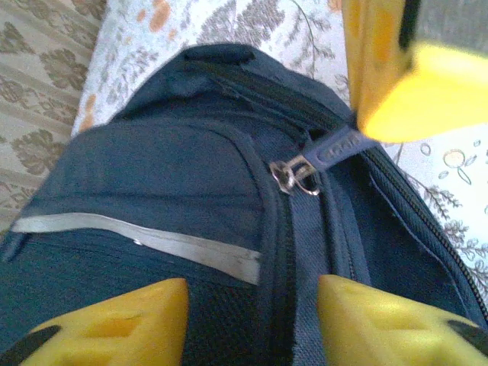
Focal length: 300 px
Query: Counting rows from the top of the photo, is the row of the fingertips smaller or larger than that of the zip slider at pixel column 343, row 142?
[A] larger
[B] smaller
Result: A
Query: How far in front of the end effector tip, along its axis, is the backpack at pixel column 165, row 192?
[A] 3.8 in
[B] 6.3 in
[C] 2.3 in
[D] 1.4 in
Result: D
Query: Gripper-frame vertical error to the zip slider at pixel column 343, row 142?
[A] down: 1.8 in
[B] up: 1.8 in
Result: B
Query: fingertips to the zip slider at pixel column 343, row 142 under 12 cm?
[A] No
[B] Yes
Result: B
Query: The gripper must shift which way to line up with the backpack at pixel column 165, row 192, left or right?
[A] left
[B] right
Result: A
